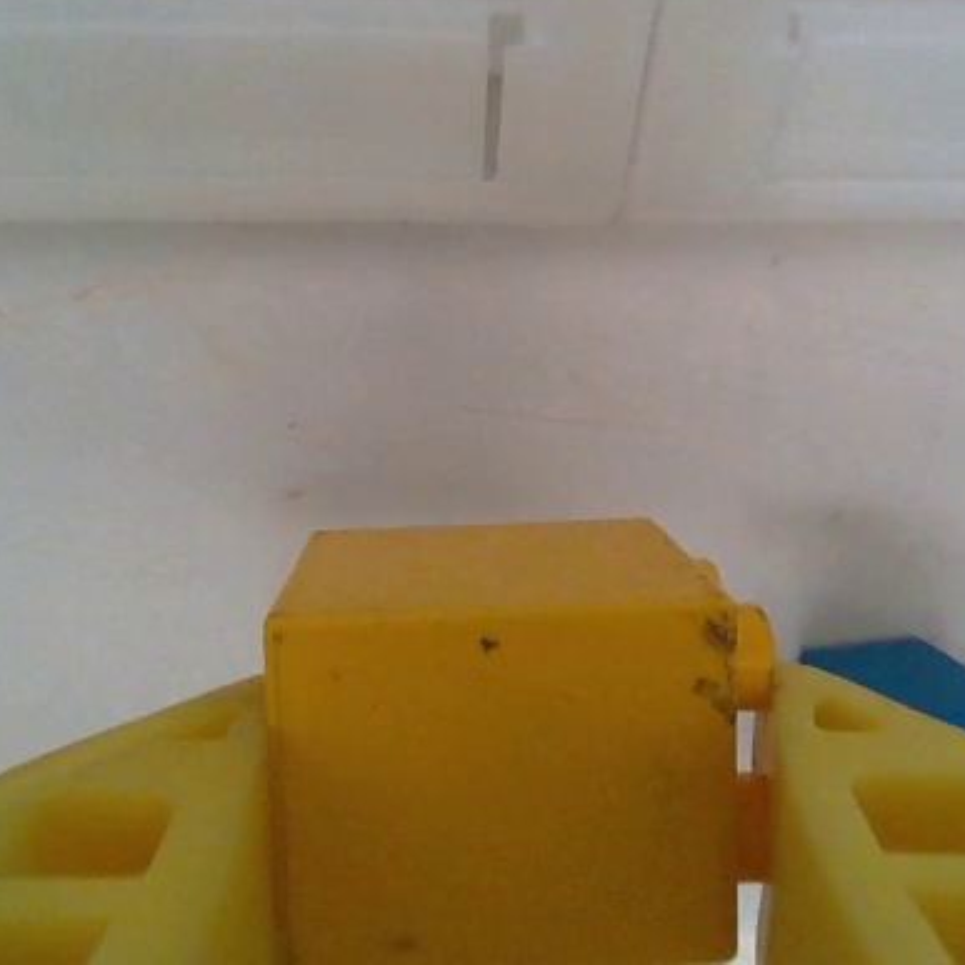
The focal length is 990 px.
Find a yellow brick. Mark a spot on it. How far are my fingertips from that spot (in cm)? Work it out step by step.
Where the fingertips would meet: pixel (525, 729), depth ≈ 9.4 cm
Yellow brick: pixel (496, 691), depth ≈ 7.5 cm
Forward = object depth - fingertip depth = 7.5 - 9.4 = -1.9 cm
Right of the fingertips ≈ -0.3 cm
Down from the fingertips ≈ -1.0 cm
Total distance = √(forward² + right² + down²) = √((-1.9)² + (-0.3)² + (-1.0)²) = 2.2 cm
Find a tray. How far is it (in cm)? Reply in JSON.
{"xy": [83, 116], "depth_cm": 10.6}
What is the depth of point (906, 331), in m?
0.151
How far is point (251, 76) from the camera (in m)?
0.104
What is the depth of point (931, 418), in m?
0.152
